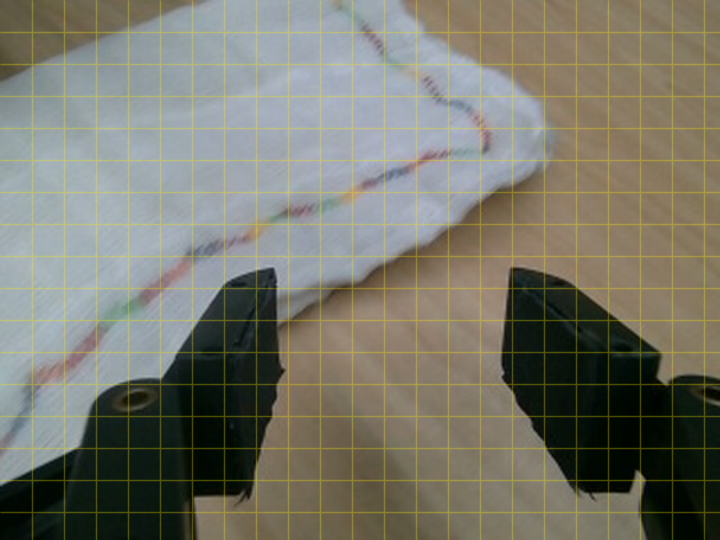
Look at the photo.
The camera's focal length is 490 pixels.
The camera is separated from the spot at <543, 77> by 229 mm.
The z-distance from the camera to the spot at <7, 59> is 194 mm.
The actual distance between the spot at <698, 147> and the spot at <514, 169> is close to 97 mm.
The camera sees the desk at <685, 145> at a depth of 220 mm.
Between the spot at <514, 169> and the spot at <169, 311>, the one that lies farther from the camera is the spot at <514, 169>.
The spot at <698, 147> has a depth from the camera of 220 mm.
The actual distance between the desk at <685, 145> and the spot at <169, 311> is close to 227 mm.
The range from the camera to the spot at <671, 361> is 169 mm.
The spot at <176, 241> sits 165 mm from the camera.
